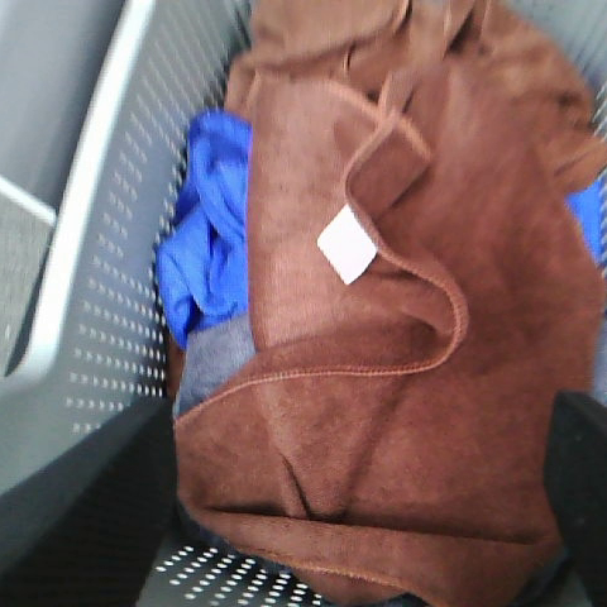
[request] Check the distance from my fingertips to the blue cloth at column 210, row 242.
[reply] The fingertips are 255 mm from the blue cloth at column 210, row 242.
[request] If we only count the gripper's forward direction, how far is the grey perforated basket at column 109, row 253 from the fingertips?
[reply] Something like 173 mm.
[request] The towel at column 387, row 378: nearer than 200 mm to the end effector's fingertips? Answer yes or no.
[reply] yes
